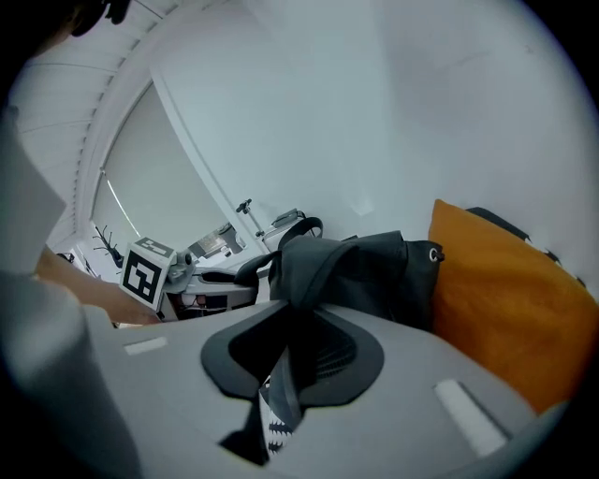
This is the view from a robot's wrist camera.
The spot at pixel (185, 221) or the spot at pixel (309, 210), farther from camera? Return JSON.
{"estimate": "spot at pixel (185, 221)"}
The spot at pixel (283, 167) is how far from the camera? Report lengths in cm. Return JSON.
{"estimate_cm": 100.2}
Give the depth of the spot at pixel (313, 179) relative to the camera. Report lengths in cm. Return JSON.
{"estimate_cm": 103.9}
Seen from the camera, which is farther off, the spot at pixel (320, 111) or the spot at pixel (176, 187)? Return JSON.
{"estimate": "spot at pixel (176, 187)"}
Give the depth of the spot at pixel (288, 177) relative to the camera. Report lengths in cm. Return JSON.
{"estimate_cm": 103.5}
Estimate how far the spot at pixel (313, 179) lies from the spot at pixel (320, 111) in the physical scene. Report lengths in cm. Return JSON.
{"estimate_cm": 49.7}
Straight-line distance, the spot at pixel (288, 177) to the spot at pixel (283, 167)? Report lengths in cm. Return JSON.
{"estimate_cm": 8.2}
